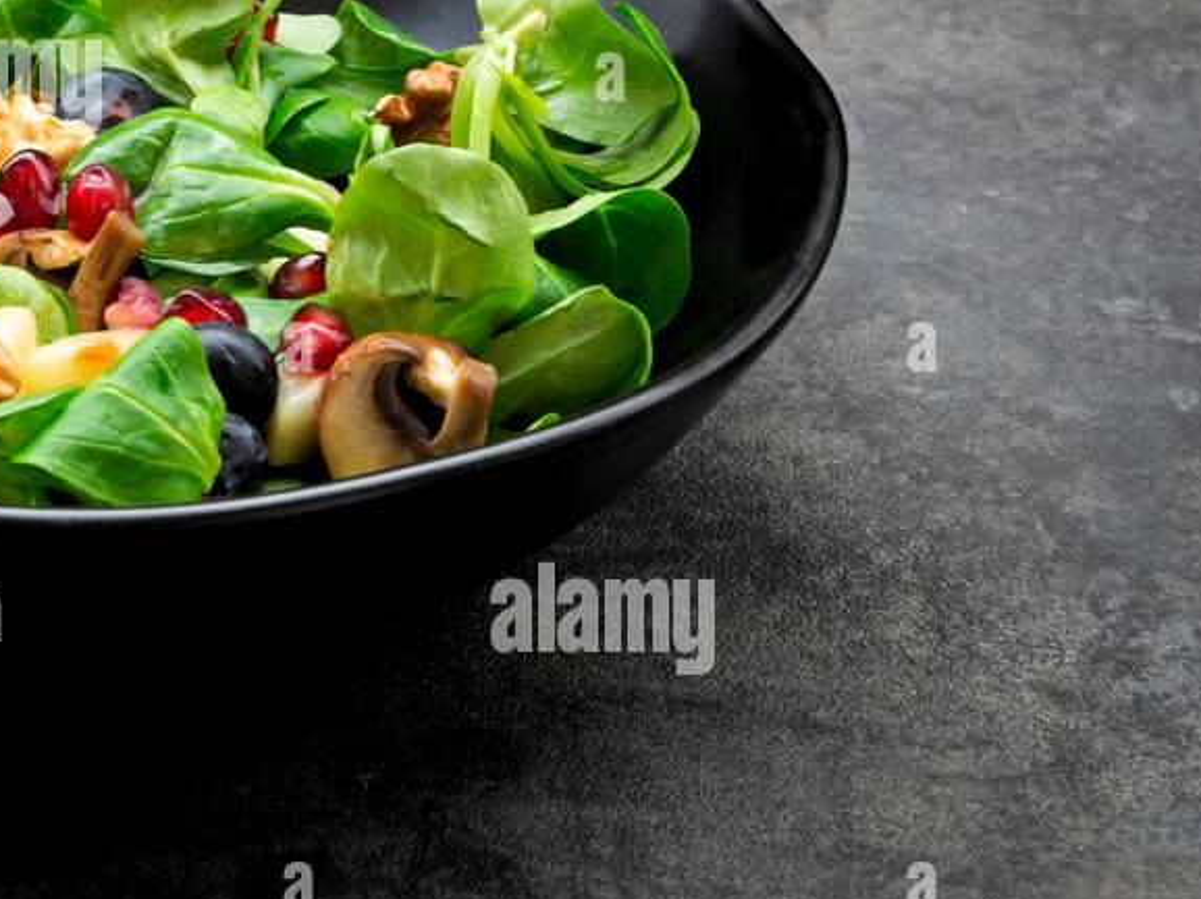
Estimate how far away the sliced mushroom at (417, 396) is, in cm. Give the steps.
Endpoints: (318, 405), (493, 405)
Real size ≈ 2.0 cm
Size in pixels = 493 - 318 = 175 px
Focal length ≈ 5730 px
Distance from the camera = focal length * real size / size in pixels = 5730 * 2.0 / 175 = 65.5 cm
